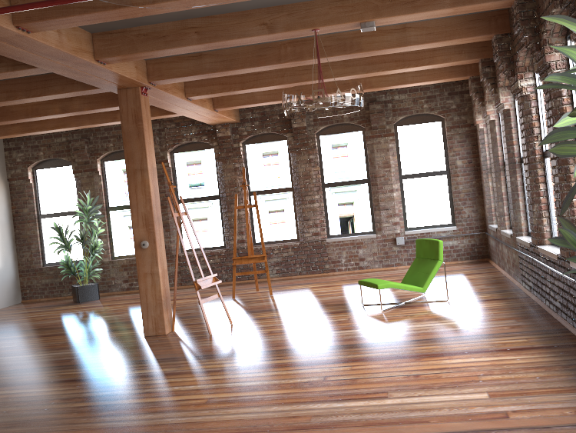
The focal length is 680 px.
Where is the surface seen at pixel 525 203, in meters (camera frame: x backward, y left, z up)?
(-8.96, -3.16, 0.17)

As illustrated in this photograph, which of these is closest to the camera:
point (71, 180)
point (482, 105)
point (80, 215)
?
point (482, 105)

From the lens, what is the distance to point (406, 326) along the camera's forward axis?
737 centimetres

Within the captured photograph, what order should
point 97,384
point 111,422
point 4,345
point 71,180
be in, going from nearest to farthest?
point 111,422 → point 97,384 → point 4,345 → point 71,180

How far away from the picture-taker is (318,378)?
18.6ft

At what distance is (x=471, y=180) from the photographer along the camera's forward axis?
12474 mm

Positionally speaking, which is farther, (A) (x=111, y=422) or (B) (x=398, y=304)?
(B) (x=398, y=304)

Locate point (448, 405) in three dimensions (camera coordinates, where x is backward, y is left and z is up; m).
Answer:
(-4.60, -1.09, -1.28)

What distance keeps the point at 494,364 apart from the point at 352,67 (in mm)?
5164

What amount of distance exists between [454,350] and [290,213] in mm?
7385

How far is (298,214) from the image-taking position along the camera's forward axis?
13092 millimetres

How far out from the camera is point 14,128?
39.0 ft

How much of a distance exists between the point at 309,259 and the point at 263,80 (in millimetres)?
4450

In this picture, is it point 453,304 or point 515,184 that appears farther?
point 515,184

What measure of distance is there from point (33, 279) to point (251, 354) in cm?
864

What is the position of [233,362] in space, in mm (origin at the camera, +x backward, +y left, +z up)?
(-6578, 519, -1402)

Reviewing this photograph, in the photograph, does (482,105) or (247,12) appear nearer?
(247,12)

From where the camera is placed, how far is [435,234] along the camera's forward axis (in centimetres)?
1263

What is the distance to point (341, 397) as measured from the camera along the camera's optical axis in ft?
16.6

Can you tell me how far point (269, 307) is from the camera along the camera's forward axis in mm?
9794

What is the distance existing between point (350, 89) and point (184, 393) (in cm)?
308

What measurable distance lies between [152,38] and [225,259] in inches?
275

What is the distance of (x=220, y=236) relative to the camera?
1348 cm
